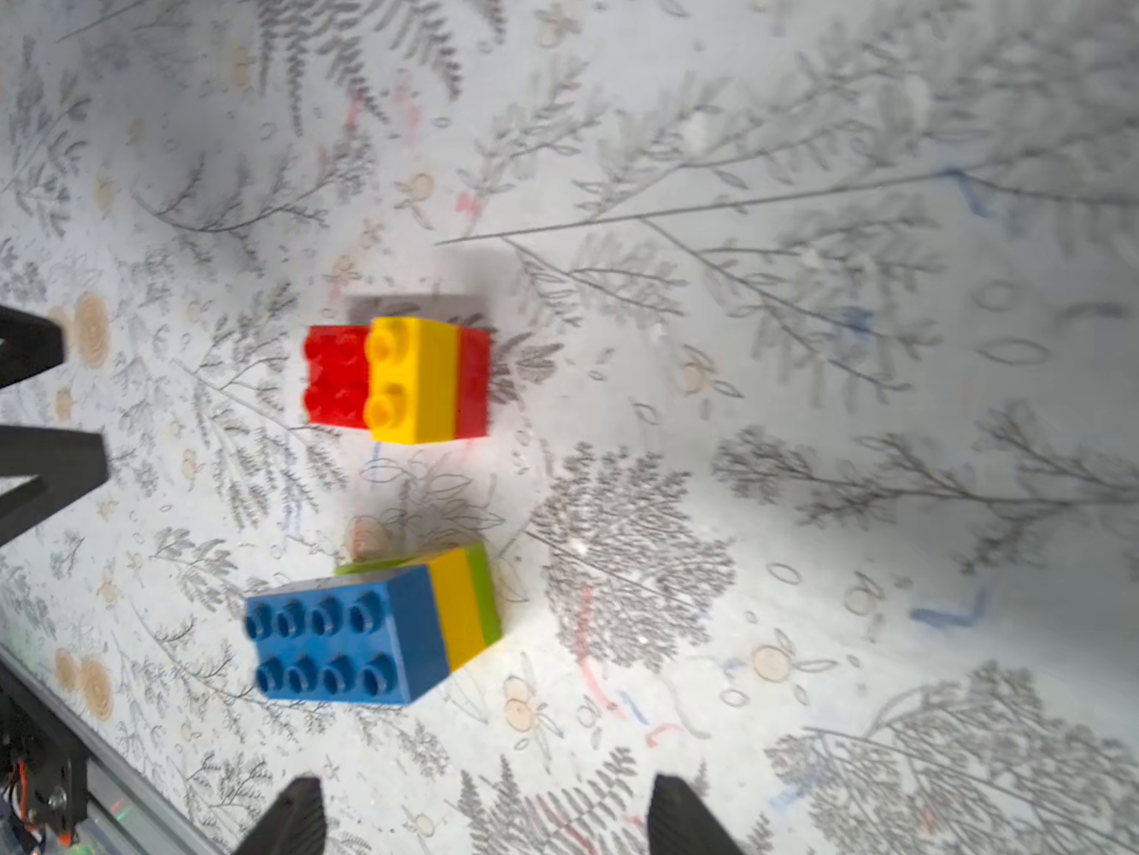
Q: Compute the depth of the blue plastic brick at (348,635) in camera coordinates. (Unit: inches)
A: Around 6.4 in.
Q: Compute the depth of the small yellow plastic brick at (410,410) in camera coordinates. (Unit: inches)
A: Around 6.1 in.
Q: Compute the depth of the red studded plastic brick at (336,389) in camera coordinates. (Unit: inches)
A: Around 7.6 in.
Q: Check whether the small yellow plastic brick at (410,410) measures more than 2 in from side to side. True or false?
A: false
